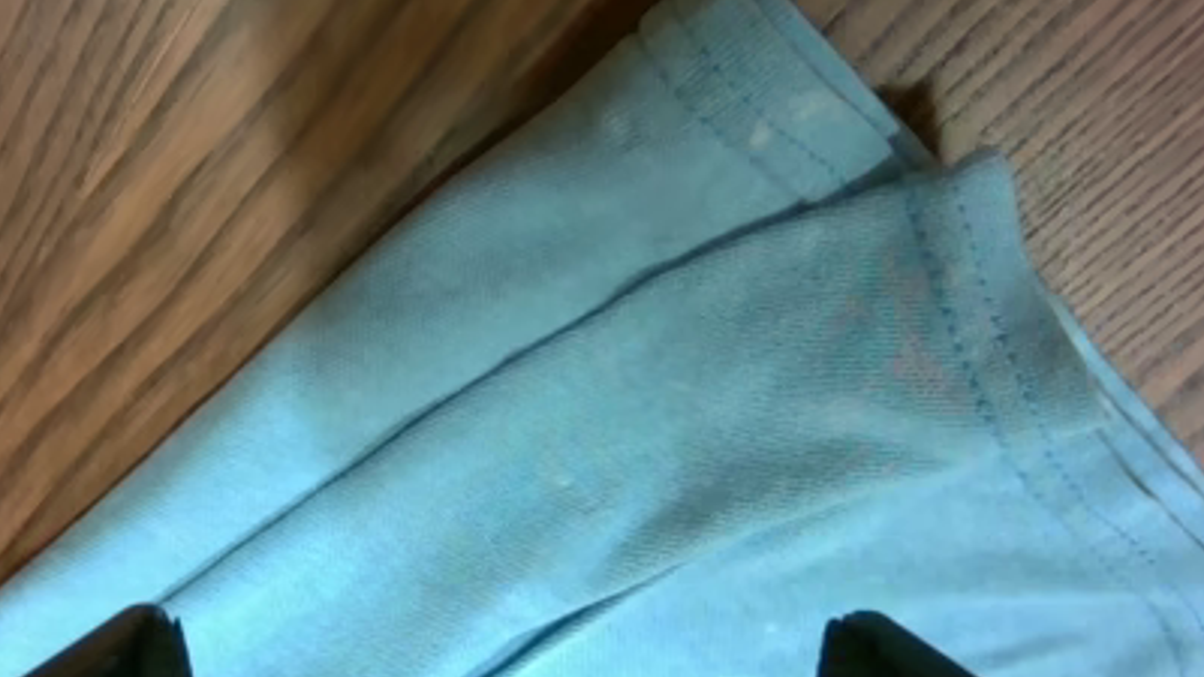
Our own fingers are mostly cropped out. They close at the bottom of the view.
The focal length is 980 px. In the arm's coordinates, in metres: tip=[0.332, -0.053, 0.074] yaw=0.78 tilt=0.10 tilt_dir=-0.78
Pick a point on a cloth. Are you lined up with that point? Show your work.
Cloth: pixel (693, 401)
Going straight down, the gripper lands at: (502, 273)
Gap right in the picture ≈ 0.035 m
Gap up in the picture ≈ -0.025 m
Picture right, in the arm's axes = (cos(yaw), sin(yaw)) = (cos(0.78), sin(0.78)) = (0.711, 0.703)
Picture up, in the arm's axes = (-sin(yaw), cos(yaw)) = (-0.703, 0.711)
Move = gap right * picture right + gap up * picture up = 0.035 * (0.711, 0.703) + (-0.025) * (-0.703, 0.711) = (0.042, 0.007) m
Goal = tip + move = (0.332, -0.053) + (0.042, 0.007) = (0.374, -0.046) m
Length of the move = sqrt(0.042^2 + 0.007^2) = 0.043 m
Lined up (within 0.02 m)? 0.043 >= 0.02, so no
